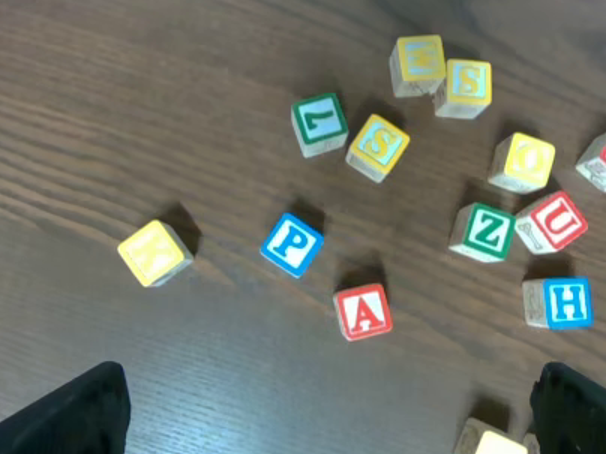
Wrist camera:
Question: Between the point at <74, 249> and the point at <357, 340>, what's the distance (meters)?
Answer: 0.198 m.

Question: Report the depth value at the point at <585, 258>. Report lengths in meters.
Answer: 0.335 m.

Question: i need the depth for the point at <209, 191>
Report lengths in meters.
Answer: 0.337 m.

